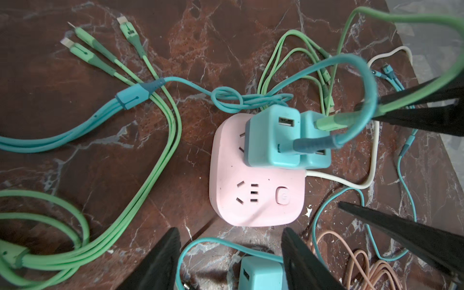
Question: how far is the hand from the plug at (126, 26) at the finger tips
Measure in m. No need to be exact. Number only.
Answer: 0.19

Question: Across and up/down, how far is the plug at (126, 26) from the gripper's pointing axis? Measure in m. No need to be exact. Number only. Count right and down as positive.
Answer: [-0.09, -0.11]

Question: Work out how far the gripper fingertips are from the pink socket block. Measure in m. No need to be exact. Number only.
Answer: 0.06

